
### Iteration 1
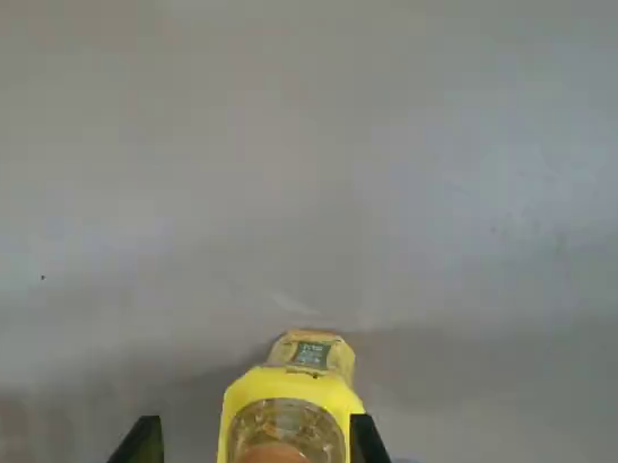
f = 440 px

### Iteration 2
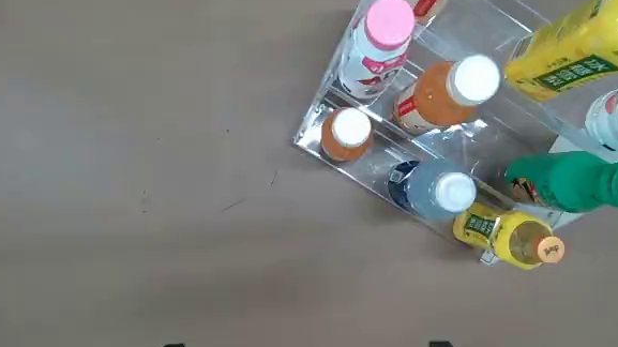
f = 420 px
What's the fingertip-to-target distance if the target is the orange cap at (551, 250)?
Around 35.7 cm to the orange cap at (551, 250).

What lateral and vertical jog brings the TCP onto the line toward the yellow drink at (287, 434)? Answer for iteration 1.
1.0 cm right and 0.3 cm down to line up with the yellow drink at (287, 434).

